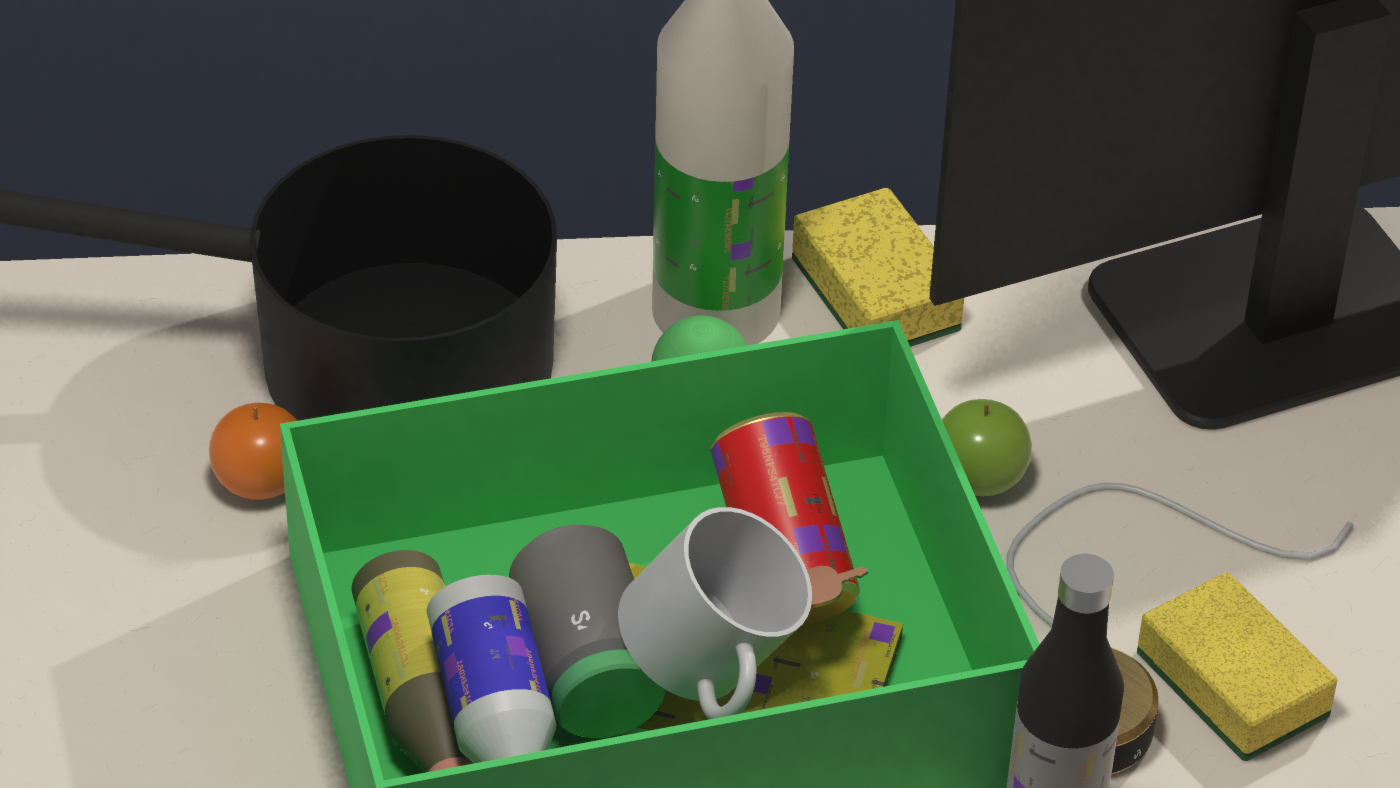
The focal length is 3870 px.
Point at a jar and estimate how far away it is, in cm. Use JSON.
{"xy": [584, 630], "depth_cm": 231.6}
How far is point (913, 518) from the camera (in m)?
2.497
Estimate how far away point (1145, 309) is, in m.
2.644
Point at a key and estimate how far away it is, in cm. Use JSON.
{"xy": [830, 583], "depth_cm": 235.4}
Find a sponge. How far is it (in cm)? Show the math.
Position in the image: (1236, 666)
Endpoints: (1172, 599), (1301, 731)
Apparent size = sqrt((1301 - 1172)^2 + (731 - 599)^2) = 185 px
Physical size: about 11.4 cm
Distance = focal length * physical size / apparent size = 3870 * 11.4 / 185 = 238.5 cm
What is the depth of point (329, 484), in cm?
243.2
